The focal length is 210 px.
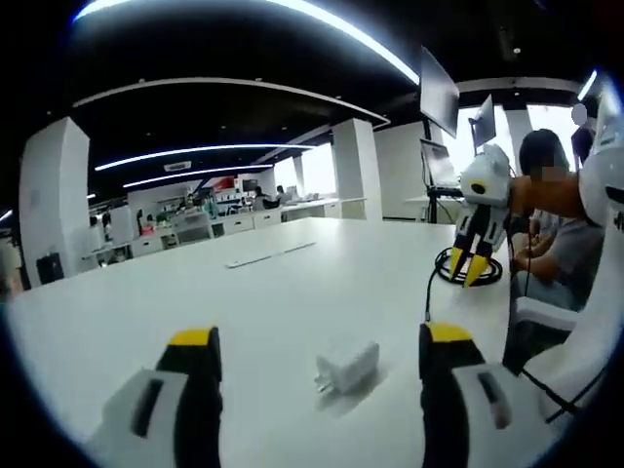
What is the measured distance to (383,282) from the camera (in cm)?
34.7

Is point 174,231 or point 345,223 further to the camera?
point 174,231

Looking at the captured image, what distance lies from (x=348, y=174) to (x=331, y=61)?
9.150 ft

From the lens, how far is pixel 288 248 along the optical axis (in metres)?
0.663

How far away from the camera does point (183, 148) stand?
382.8cm

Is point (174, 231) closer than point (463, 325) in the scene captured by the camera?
No

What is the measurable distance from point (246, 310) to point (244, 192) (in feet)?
17.994

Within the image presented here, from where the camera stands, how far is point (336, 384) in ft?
0.444

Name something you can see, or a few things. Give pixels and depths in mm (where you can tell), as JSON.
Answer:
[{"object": "black cable", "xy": [467, 270]}, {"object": "white table", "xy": [292, 292], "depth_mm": 348}, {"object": "white charger", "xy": [346, 366], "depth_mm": 132}]

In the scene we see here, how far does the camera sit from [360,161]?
4.354 metres

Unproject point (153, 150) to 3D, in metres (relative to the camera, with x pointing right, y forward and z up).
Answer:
(-3.741, 3.325, 1.903)

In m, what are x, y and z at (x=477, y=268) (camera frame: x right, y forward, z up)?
(0.217, 0.212, -0.047)

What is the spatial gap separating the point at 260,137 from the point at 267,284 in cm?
531.2

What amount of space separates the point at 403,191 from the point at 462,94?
10.091 feet

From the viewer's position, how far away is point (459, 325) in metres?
0.187

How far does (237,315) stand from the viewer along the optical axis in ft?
0.934

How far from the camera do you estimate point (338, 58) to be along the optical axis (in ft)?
6.799
